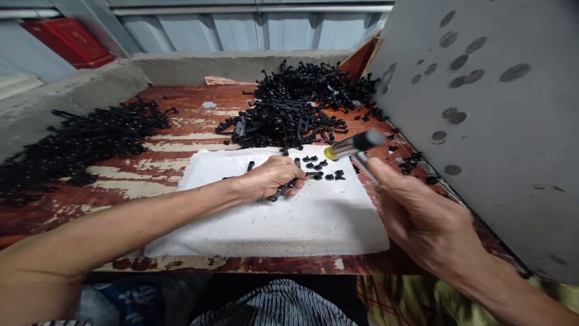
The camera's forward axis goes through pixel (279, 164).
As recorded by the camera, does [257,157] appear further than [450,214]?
Yes

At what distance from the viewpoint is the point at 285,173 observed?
0.19 m

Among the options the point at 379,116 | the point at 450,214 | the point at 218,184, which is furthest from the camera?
the point at 379,116

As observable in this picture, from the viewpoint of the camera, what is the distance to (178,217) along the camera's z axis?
151 millimetres

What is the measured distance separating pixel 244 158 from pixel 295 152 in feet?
0.37

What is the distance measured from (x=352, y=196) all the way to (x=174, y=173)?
0.37 m

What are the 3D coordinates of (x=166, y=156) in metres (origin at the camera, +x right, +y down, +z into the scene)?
(-0.278, -0.025, 0.345)

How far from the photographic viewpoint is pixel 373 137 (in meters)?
0.13

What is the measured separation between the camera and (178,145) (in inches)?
14.58

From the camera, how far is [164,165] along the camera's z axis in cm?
32.7

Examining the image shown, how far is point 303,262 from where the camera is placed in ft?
0.65

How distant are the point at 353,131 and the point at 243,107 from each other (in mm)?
378

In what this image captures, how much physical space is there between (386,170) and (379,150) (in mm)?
259

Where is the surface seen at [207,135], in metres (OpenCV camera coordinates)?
(-0.201, -0.106, 0.394)

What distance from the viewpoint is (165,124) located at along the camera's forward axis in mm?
424

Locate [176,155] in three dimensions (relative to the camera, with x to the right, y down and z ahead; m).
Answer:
(-0.253, -0.028, 0.345)

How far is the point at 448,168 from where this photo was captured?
0.27 meters

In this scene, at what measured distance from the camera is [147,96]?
1.866ft

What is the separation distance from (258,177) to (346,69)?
27.90 inches

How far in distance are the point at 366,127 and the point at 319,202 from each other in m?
0.34

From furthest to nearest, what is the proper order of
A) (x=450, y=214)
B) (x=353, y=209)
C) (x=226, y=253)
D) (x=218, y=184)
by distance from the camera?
1. (x=353, y=209)
2. (x=226, y=253)
3. (x=218, y=184)
4. (x=450, y=214)

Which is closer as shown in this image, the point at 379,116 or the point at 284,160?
the point at 284,160

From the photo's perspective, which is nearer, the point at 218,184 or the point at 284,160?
the point at 218,184
